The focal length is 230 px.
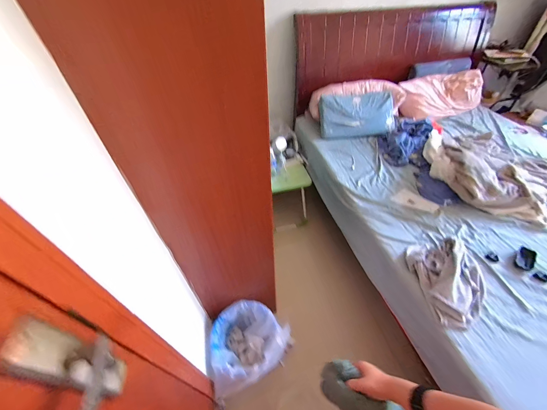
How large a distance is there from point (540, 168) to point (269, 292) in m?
1.706

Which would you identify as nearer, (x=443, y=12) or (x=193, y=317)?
(x=193, y=317)

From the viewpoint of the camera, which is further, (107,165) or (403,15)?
(403,15)

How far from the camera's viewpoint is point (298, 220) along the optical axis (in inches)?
66.51

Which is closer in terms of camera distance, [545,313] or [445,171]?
[545,313]

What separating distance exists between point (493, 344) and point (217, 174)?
96.7cm

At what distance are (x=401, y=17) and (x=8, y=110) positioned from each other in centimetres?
223.1

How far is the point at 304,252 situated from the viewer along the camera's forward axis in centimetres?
170.0

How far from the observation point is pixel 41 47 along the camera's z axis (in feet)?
1.071

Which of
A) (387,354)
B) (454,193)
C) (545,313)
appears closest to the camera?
(545,313)

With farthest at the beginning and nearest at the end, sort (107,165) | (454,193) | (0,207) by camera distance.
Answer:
(454,193) → (107,165) → (0,207)

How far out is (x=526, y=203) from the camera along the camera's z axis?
3.499 feet

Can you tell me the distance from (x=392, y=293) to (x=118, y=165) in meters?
1.025

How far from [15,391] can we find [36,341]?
38 millimetres

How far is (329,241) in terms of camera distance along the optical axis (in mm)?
1621

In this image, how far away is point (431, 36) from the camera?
188.0 centimetres

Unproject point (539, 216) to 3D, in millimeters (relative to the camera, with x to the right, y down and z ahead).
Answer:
(1176, 50, 1039)

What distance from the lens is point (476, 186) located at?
1063 millimetres

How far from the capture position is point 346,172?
1371 millimetres

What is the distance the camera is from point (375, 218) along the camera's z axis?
3.586 ft

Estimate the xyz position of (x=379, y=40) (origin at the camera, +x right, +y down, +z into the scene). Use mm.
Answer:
(795, -1240, 1764)

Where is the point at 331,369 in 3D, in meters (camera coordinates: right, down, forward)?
(0.138, 0.390, 0.558)

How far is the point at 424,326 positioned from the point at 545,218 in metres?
0.832
